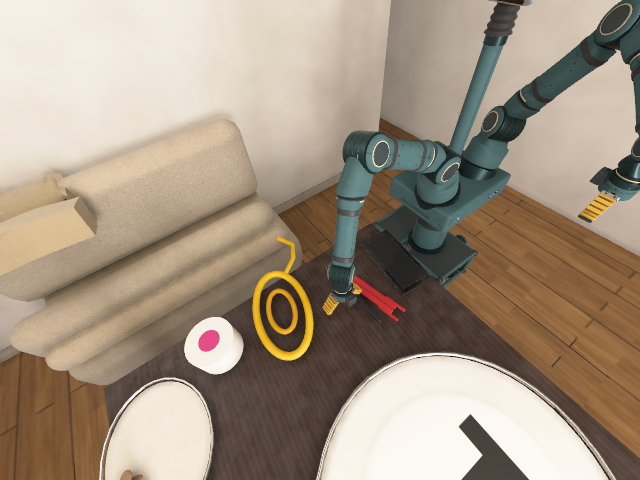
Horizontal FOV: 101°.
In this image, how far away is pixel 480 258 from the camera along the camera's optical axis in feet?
6.25

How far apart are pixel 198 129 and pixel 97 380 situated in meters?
1.44

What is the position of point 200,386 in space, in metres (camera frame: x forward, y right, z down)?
(0.826, -0.373, 0.458)

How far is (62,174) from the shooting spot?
1.31 m

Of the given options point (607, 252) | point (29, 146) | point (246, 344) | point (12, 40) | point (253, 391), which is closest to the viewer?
point (253, 391)

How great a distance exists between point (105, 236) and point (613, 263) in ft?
10.29

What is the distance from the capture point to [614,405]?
1.33m

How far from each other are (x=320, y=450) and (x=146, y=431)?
0.50 m

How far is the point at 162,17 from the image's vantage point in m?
1.16

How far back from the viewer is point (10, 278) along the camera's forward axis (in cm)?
123.8

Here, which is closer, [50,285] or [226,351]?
[226,351]

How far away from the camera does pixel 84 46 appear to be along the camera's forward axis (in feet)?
3.56

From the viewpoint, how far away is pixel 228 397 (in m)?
0.80

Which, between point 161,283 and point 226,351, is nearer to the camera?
point 226,351

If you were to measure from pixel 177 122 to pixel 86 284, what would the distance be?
39.74 inches

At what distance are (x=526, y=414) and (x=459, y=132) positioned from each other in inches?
34.77

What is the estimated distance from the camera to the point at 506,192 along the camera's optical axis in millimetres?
2277

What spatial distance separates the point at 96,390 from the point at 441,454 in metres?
1.91

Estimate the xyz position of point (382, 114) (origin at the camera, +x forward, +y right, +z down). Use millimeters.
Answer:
(3143, 743, -1492)

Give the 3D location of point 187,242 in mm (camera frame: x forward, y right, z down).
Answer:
(1400, -702, 13)

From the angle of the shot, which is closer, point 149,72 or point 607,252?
point 149,72

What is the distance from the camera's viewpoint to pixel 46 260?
1.28 meters

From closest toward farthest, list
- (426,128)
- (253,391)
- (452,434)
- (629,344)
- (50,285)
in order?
(452,434) < (253,391) < (50,285) < (629,344) < (426,128)
